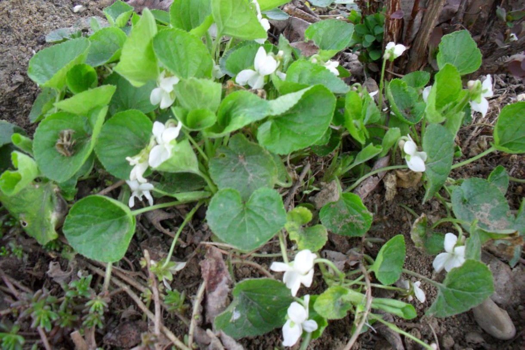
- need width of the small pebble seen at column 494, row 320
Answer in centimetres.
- 1.6 cm
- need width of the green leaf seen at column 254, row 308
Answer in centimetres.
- 2.8 cm
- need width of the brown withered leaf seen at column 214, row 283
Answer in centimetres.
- 1.3 cm
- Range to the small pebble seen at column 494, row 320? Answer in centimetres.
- 34.6 cm
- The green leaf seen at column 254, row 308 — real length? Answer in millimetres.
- 40 mm
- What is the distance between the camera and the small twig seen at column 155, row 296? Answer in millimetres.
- 313 mm
